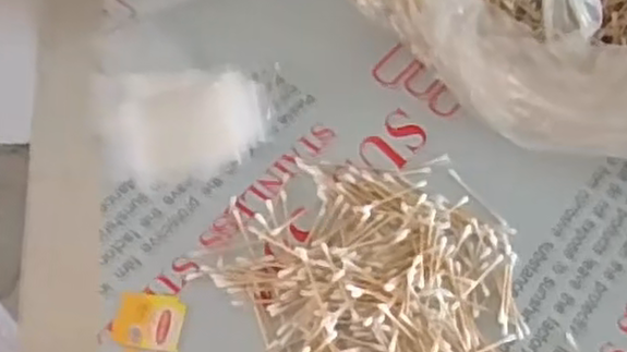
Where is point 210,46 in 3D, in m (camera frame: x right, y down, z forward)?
(-0.100, -0.127, 0.775)

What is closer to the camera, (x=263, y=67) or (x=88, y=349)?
(x=88, y=349)

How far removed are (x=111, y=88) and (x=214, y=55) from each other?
0.105 meters

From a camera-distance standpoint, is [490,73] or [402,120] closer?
[490,73]

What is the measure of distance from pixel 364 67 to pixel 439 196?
16.7cm

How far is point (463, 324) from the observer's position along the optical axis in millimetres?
615

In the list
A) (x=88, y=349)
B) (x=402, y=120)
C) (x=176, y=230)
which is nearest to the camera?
(x=88, y=349)

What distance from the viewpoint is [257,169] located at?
69.3 cm

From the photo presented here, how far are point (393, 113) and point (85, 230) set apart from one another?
0.297m

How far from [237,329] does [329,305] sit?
0.242 feet

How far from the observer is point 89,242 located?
0.646m

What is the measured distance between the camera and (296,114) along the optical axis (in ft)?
2.408

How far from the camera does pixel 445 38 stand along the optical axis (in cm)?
63.2

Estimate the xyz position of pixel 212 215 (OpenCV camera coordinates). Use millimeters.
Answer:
(-85, 33, 666)

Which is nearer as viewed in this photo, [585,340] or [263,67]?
[585,340]

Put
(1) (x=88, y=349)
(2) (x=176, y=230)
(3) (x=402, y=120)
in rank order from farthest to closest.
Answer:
(3) (x=402, y=120) → (2) (x=176, y=230) → (1) (x=88, y=349)

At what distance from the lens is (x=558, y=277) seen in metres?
0.658

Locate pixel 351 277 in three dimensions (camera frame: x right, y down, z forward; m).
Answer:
(0.030, 0.079, 0.615)

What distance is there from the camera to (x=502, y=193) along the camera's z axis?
698 mm

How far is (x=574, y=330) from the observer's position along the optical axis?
0.631 metres

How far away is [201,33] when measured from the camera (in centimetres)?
78.2

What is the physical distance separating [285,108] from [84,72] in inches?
7.45

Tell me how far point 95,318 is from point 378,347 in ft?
0.717
